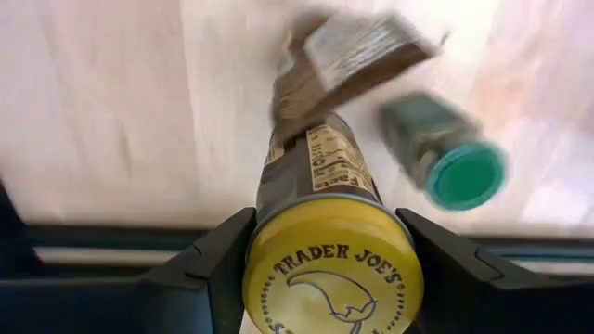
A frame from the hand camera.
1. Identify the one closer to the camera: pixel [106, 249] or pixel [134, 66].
pixel [134, 66]
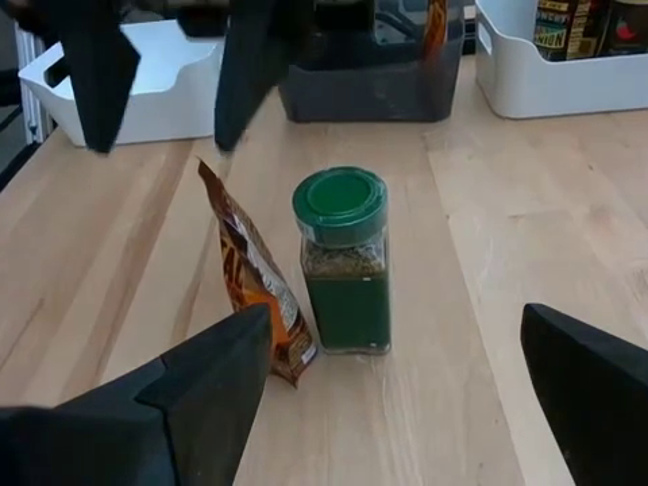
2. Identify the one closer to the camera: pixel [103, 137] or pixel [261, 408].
pixel [103, 137]
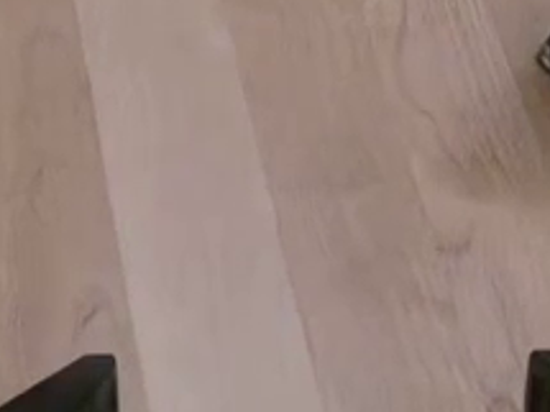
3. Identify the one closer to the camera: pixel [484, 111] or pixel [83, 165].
pixel [83, 165]
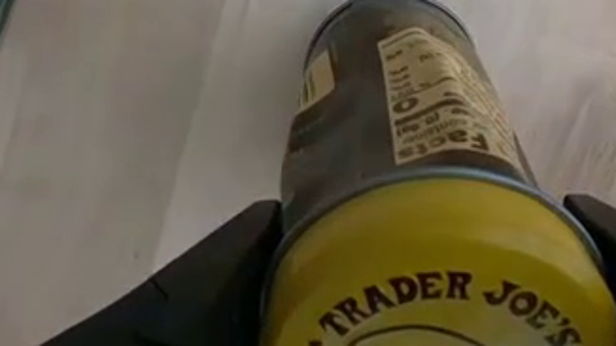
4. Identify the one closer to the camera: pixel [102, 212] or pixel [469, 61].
pixel [469, 61]
